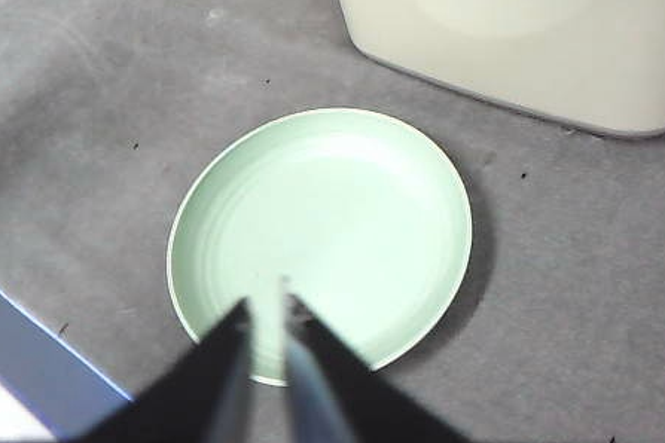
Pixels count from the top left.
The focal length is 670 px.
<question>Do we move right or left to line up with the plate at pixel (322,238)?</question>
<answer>right</answer>
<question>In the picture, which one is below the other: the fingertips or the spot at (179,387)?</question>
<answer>the spot at (179,387)</answer>
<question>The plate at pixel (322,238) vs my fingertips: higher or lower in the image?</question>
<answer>higher</answer>
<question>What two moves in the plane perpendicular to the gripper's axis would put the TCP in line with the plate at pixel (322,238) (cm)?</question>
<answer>right: 3.5 centimeters, then down: 12.2 centimeters</answer>
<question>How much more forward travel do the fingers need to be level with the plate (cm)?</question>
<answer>28.5 centimeters</answer>
